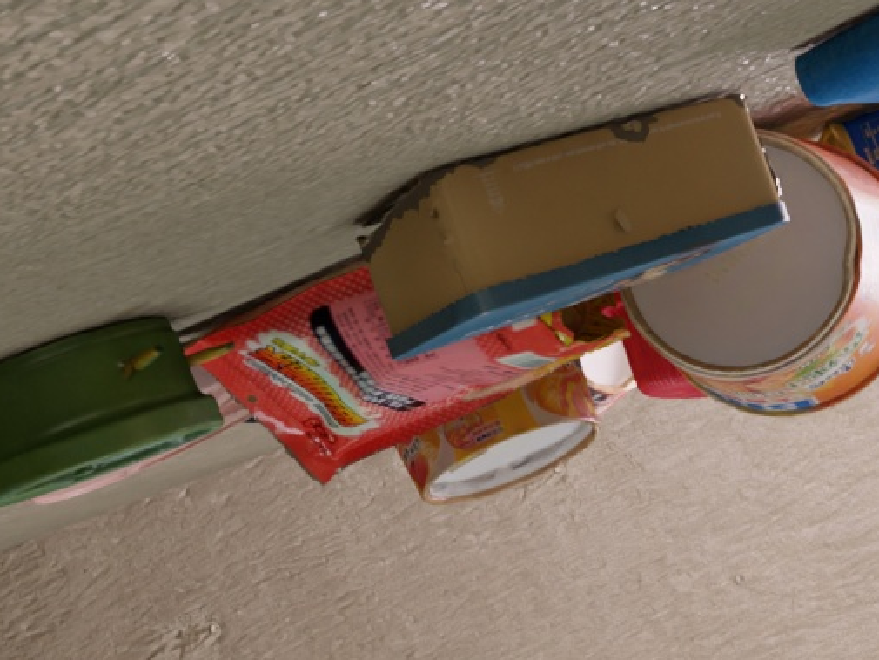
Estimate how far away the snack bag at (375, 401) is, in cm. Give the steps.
Opposite edges: (287, 452), (615, 294)
Actual size ≈ 18.2 cm
Size in pixels = √((615 - 287)² + (452 - 294)²) = 364 px
Focal length ≈ 1600 px
Depth = focal length × actual size / size in pixels = 1600 × 18.2 / 364 = 80.0 cm
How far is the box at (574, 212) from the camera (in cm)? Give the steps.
Opposite edges: (371, 281), (763, 152)
Actual size ≈ 17.1 cm
Size in pixels = √((763 - 371)² + (281 - 152)²) = 413 px
Depth = focal length × actual size / size in pixels = 1600 × 17.1 / 413 = 66.2 cm
